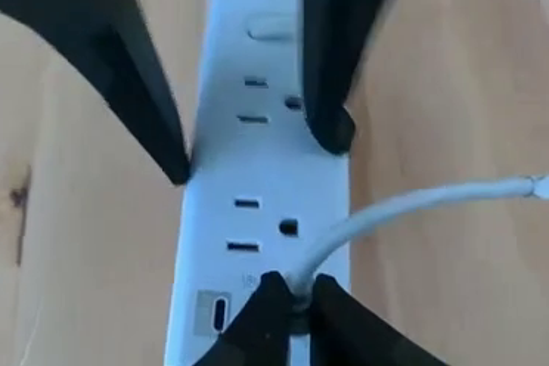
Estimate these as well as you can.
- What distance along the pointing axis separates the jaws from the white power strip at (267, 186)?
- About 30 millimetres along the axis.
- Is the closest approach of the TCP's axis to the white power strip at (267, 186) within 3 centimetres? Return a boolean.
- true
